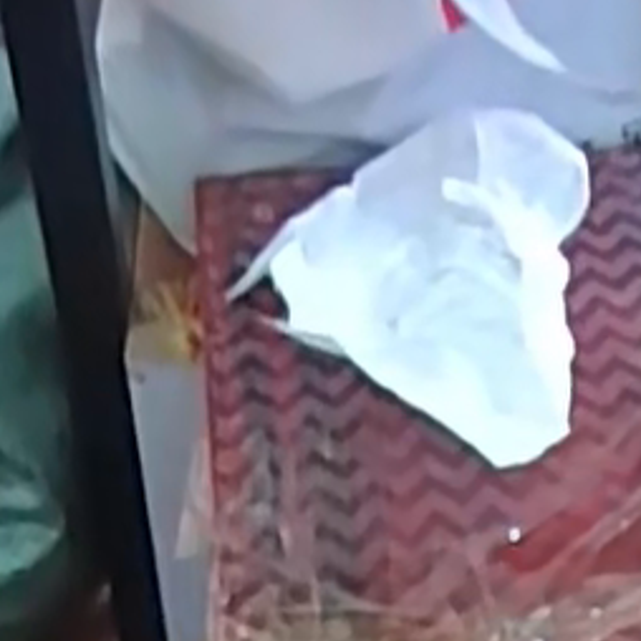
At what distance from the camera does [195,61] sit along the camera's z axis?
57.7 cm

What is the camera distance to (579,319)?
55.3cm

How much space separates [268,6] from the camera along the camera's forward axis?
0.533m

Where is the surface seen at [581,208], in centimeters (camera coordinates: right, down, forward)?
(9.5, -4.1, 58.9)

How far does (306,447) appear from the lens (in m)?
0.518

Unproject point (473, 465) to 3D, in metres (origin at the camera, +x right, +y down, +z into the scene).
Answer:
(0.047, 0.045, 0.505)

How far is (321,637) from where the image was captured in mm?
465

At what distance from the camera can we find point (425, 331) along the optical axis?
54.9 cm

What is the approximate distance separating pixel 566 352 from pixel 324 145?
0.134m

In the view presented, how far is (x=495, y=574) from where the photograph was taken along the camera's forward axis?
0.482 m

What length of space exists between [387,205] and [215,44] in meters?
0.082

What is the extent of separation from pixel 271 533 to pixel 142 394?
12.7 cm

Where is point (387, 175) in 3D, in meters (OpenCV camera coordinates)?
(0.024, -0.052, 0.587)

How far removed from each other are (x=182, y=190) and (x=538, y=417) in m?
0.209

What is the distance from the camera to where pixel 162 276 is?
0.626 metres

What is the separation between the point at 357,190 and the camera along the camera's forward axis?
0.583 metres

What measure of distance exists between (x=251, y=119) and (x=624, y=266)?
0.147 m
